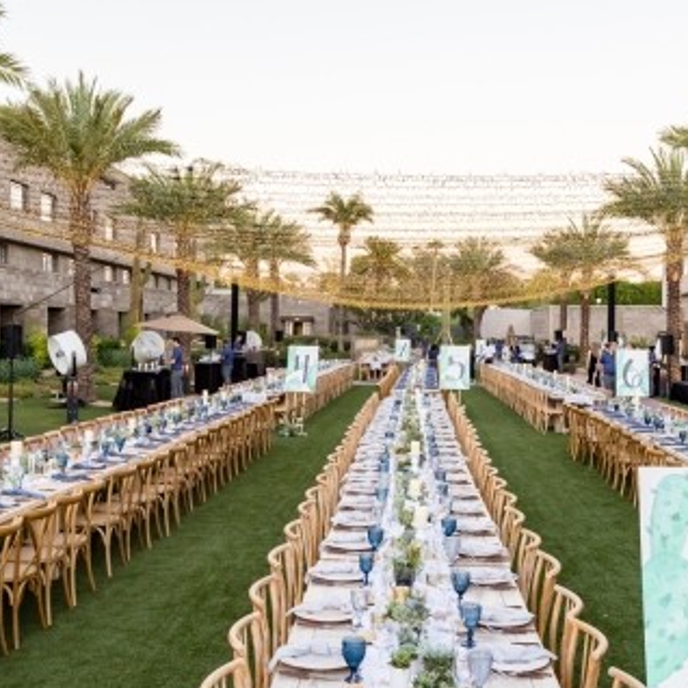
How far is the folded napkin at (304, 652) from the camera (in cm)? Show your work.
Edge pixels: (270, 661), (344, 661)
Real size ≈ 34.0 cm
Size in the image = 344 - 270 = 74 px
Focal length ≈ 880 px
Depth = focal length × real size / size in the image = 880 × 34.0 / 74 = 404.3 cm
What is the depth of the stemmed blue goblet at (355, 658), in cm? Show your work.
Edge pixels: (355, 634), (350, 682)
Real size ≈ 19.5 cm
Size in the image = √((355 - 350)² + (682 - 634)²) = 48 px
Depth = focal length × real size / size in the image = 880 × 19.5 / 48 = 357.5 cm
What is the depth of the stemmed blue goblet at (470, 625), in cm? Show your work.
Edge pixels: (469, 601), (473, 647)
Real size ≈ 20.9 cm
Size in the image = √((473 - 469)² + (647 - 601)²) = 46 px
Depth = focal length × real size / size in the image = 880 × 20.9 / 46 = 399.8 cm
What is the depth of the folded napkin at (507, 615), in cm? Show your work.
Edge pixels: (481, 616), (533, 617)
Real size ≈ 26.6 cm
Size in the image = √((533 - 481)² + (617 - 616)²) = 52 px
Depth = focal length × real size / size in the image = 880 × 26.6 / 52 = 450.2 cm
